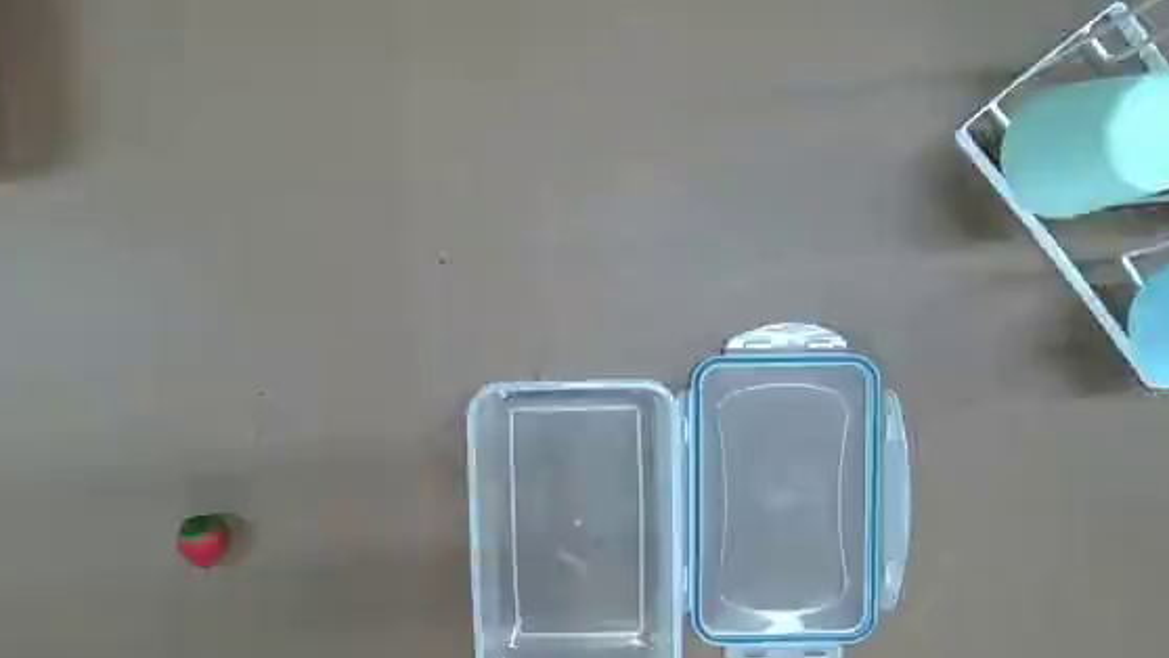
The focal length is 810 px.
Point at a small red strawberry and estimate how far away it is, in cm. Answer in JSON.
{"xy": [206, 533], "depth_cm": 54.7}
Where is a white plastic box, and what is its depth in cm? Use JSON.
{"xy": [742, 503], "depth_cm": 56.3}
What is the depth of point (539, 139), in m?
0.55
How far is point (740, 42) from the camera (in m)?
0.54
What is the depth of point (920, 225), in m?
0.55
